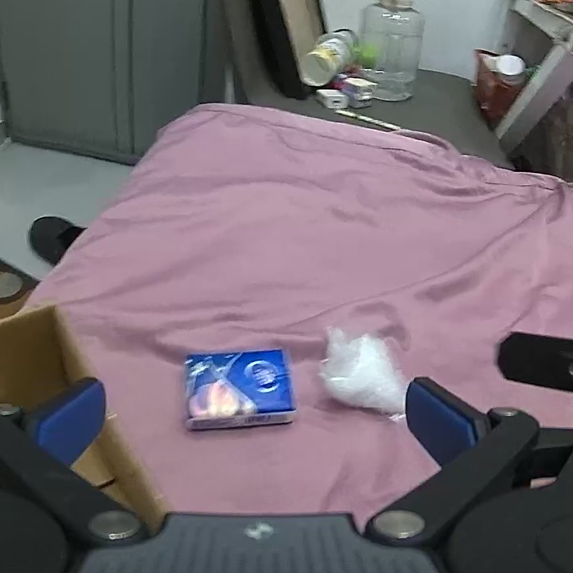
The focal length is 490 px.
For my lab report, what is the width of the tissue pack at column 231, row 390, in meters? No need to be exact. Digits only.
0.07
What's the camera's distance to the cardboard box at column 21, row 360, in meters? No need to be exact. Digits only.
0.26
For the tissue pack at column 231, row 390 and the pink bedspread at column 261, row 228, whose distance to the camera is larger?
pink bedspread
How much is the distance from the cardboard box at column 21, row 360 to the tissue pack at column 231, row 390, in meters? No need to be exact. Digits only.
0.14
